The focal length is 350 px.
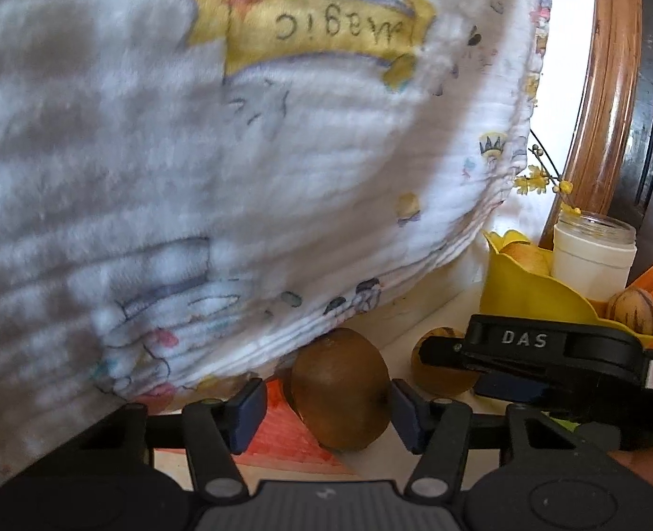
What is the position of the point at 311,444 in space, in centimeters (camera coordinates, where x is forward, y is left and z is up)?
(15.9, 0.8, -8.9)

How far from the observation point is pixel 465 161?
180mm

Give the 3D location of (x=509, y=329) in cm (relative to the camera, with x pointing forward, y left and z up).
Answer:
(13.8, -8.1, -2.7)

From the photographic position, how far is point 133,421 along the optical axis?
74 millimetres

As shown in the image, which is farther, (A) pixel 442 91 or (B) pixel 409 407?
(A) pixel 442 91

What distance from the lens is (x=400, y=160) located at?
143 millimetres

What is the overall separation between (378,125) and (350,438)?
5.39 inches

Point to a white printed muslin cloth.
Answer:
[182,185]

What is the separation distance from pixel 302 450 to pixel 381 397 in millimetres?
48

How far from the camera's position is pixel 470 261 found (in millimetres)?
345

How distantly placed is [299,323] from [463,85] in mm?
150

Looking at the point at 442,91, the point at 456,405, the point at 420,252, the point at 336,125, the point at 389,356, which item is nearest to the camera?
the point at 336,125

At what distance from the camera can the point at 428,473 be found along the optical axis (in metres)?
0.060

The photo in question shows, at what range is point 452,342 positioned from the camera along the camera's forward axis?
184 millimetres

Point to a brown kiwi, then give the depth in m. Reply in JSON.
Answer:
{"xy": [341, 387], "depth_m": 0.152}

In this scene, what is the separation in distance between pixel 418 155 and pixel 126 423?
0.153 meters

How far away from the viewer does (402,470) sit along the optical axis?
0.521 ft

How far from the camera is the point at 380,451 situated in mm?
168

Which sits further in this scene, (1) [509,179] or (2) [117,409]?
(1) [509,179]
